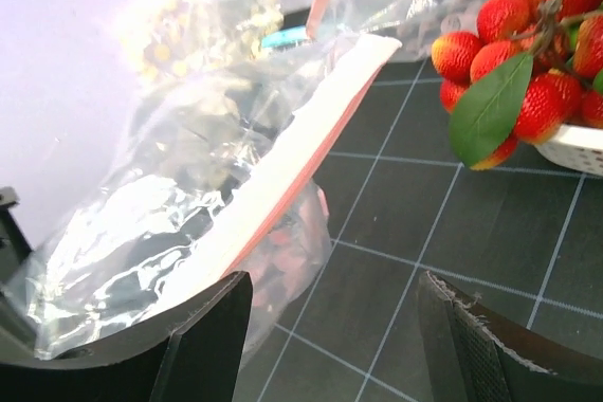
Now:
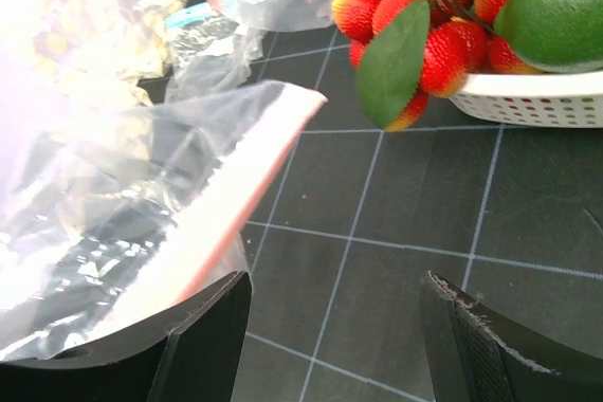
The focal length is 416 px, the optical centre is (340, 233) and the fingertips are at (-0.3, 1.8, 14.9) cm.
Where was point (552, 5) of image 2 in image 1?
out of view
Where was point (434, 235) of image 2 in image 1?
[502, 272]
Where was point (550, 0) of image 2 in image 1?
out of view
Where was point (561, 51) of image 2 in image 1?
out of view
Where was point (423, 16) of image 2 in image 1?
[525, 69]
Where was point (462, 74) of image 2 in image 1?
[556, 125]
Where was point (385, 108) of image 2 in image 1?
[475, 148]
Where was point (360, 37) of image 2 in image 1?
[454, 79]
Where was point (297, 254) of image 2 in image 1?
[363, 272]
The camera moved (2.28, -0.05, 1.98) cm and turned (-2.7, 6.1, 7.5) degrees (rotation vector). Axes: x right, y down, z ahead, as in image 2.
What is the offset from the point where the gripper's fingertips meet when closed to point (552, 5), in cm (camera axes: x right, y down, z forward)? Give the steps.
Match in image 1: out of view, so can't triangulate
Depth by eye ≈ 18.9 cm
Right of the camera ≈ 9.8 cm
Down from the camera ≈ -10.5 cm
From the fingertips = (right, down, depth) - fingertips = (9.8, -10.5, 18.9) - (-0.3, 1.8, 14.9) = (10.1, -12.3, 4.0) cm
Between the fingers? no
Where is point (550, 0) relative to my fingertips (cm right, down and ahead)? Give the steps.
Match in image 1: out of view, so can't triangulate
Depth by eye ≈ 18.9 cm
Right of the camera ≈ 9.7 cm
Down from the camera ≈ -10.7 cm
From the fingertips = (right, down, depth) - fingertips = (9.7, -10.7, 18.9) - (-0.3, 1.8, 14.9) = (10.0, -12.5, 4.0) cm
Between the fingers? no
